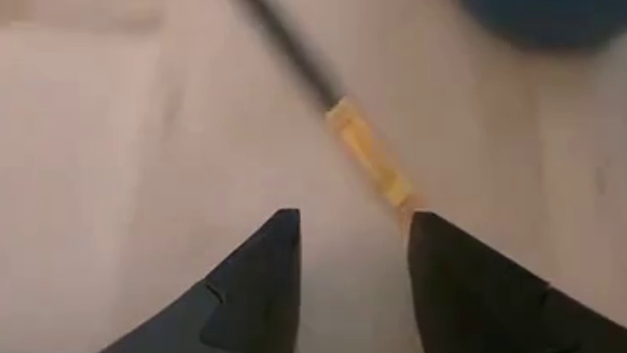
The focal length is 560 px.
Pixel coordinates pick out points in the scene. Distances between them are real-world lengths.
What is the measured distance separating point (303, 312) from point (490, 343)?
0.048 meters

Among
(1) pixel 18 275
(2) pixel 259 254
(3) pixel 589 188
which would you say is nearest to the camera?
(2) pixel 259 254

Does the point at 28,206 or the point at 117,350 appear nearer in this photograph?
the point at 117,350

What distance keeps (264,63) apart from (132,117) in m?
0.033

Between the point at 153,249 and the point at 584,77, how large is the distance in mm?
111

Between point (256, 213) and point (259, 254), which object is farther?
point (256, 213)

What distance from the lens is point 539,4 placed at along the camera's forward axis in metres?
0.126

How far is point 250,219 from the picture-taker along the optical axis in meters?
0.118

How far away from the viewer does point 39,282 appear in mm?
108

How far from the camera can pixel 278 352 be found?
0.252ft

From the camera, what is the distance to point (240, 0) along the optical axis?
0.139 metres

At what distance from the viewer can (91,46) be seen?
13.0 centimetres

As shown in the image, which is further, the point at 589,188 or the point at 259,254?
the point at 589,188

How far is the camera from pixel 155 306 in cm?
10.9

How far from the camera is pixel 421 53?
5.46 inches

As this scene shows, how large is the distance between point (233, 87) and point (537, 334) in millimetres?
88

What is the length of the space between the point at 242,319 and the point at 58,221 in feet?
0.215

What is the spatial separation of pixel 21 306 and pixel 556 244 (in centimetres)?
11.0

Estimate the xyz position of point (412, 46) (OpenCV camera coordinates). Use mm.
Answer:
(24, -32, 139)

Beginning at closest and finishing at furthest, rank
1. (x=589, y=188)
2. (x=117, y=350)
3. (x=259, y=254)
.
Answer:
(x=117, y=350), (x=259, y=254), (x=589, y=188)

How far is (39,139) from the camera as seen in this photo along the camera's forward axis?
0.120 m

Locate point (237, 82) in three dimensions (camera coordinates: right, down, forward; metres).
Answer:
(-0.018, -0.022, 0.130)

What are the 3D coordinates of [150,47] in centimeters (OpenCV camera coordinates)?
(-3.8, -3.0, 13.1)
